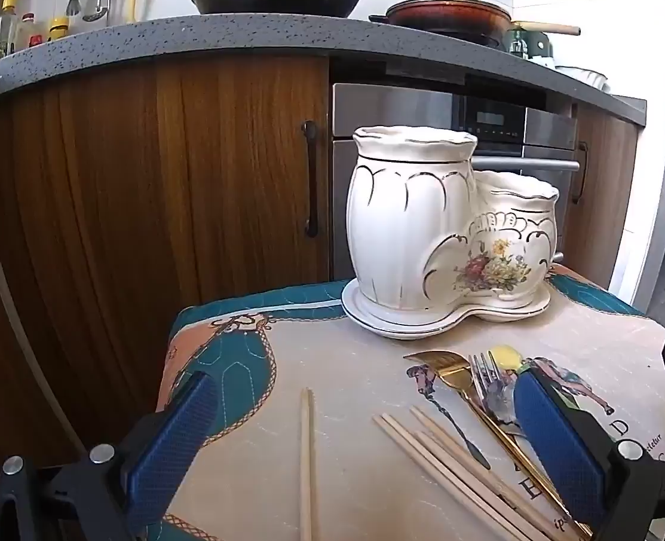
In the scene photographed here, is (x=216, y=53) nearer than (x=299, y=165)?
Yes

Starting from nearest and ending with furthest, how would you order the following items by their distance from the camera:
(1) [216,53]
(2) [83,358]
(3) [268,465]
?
(3) [268,465] → (1) [216,53] → (2) [83,358]

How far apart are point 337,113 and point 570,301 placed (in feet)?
1.189

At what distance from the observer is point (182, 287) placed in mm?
459

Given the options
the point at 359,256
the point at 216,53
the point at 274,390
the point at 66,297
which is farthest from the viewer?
the point at 66,297

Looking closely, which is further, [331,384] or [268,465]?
[331,384]

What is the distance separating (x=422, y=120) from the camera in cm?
50.7

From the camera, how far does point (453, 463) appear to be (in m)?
0.171

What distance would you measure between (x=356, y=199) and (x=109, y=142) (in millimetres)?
317

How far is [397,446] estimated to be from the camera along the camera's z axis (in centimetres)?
18.6

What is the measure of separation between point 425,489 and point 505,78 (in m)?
0.618

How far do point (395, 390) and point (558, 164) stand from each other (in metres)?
0.621

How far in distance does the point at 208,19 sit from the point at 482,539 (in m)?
0.491

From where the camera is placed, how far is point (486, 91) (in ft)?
2.109

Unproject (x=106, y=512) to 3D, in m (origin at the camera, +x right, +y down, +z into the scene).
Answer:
(-0.043, 0.044, 0.048)

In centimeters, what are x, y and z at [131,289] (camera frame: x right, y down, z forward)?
(-26.3, 2.3, 43.0)

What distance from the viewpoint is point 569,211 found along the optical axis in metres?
0.750

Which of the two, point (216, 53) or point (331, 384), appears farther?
point (216, 53)

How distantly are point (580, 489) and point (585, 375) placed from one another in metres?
0.212

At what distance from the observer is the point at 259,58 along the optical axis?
1.270ft

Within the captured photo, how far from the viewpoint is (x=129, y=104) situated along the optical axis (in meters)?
0.346

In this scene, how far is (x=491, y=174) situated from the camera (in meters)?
0.297

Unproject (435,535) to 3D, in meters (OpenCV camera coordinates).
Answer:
(0.045, 0.122, 0.133)
